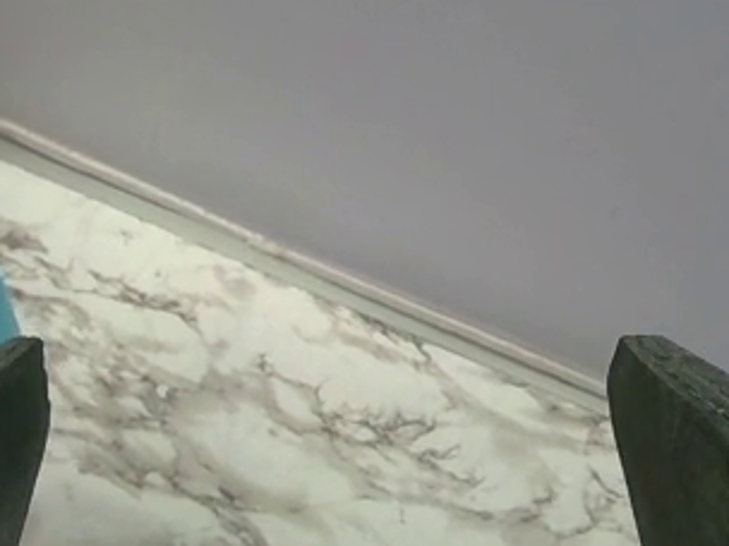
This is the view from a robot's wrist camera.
> Point column 442, row 255 from point column 720, row 362, distance? Use inches.
9.3 inches
> is point column 49, row 360 further away than 10 inches from cam
yes
> What depth does the camera see point column 495, row 348 at? Use inches.
31.6 inches
> Quick sanity check: point column 720, row 362 more than 50 inches out from the camera?
no
